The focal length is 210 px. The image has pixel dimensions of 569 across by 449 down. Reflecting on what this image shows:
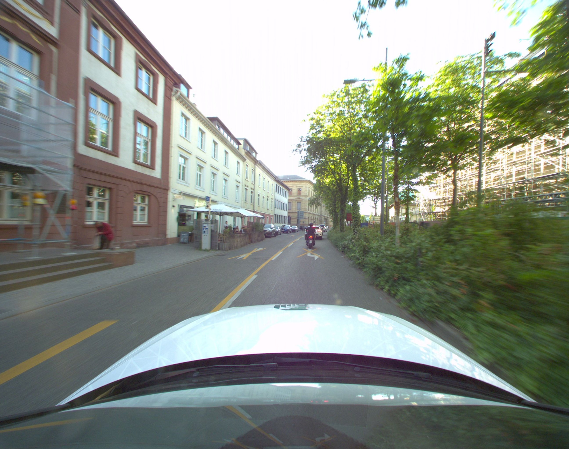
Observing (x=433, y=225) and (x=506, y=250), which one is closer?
(x=506, y=250)

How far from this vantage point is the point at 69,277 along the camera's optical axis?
18.9ft

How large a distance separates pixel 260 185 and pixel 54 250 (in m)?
30.4

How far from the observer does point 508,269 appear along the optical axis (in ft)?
12.8

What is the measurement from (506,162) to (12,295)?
32610 millimetres

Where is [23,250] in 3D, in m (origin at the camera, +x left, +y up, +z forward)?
(8.45, -0.86, 6.79)

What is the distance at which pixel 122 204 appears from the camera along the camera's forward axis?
10.6 m

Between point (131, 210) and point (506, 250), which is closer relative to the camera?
point (506, 250)

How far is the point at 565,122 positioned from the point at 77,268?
10045 millimetres

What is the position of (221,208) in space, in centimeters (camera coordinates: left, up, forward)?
(465, 100, 1487)

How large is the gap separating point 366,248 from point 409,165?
10.4 feet

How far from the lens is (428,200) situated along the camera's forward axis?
3340 cm

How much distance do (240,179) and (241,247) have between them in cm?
1489

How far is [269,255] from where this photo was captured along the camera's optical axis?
1082 cm

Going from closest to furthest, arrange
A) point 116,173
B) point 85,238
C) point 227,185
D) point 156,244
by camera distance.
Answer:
point 85,238
point 116,173
point 156,244
point 227,185

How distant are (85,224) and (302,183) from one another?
214ft

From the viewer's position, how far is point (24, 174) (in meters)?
6.55

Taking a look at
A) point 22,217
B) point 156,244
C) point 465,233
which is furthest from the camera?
point 156,244

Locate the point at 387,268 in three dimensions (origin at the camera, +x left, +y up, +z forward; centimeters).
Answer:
(-245, -110, 525)

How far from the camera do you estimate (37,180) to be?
23.0 ft

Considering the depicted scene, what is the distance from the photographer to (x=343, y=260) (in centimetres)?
912

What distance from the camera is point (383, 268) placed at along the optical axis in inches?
199

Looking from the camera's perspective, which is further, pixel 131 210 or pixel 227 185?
pixel 227 185
